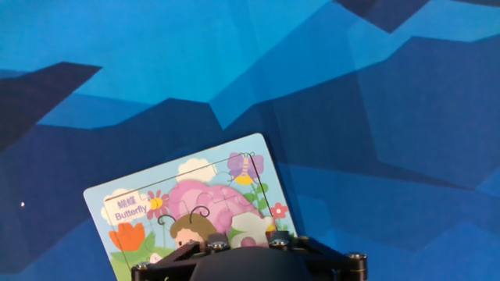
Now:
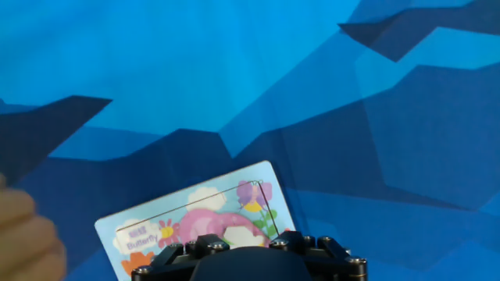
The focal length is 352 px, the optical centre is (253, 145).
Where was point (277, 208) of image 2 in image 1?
[268, 182]
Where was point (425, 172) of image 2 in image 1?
[418, 147]
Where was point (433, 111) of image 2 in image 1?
[427, 84]
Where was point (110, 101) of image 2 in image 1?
[100, 68]
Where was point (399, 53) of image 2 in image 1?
[394, 24]
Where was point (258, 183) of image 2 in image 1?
[250, 155]
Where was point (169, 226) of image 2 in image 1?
[159, 197]
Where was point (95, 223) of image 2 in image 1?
[83, 192]
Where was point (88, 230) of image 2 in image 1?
[76, 199]
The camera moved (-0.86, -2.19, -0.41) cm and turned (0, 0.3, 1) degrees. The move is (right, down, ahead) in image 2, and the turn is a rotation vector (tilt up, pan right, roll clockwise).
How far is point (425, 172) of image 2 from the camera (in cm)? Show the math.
Same point in image 1: (418, 147)
Lens distortion: small
With the camera's turn undone = (418, 147) rotated by (0, -0.3, -1) degrees = (416, 144)
Shift in y = 144 - 172 = -28 px
Pixels from centre = 144 - 145 = -1 px
Depth = (focal length · move down - pixels from centre · move ahead) / shift = (352 · (-2.19) - (-1) · (-0.41)) / (-28) = (-770.88 - 0.41) / (-28) = -771.29 / (-28) = 27.5 cm
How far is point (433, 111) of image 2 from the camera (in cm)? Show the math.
Same point in image 1: (427, 84)
Lens distortion: small
With the camera's turn undone = (427, 84) rotated by (0, -0.3, -1) degrees = (424, 81)
Shift in y = 81 - 111 = -30 px
Pixels from centre = 81 - 145 = -64 px
Depth = (focal length · move down - pixels from centre · move ahead) / shift = (352 · (-2.19) - (-64) · (-0.41)) / (-30) = (-770.88 - 26.24) / (-30) = -797.12 / (-30) = 26.6 cm
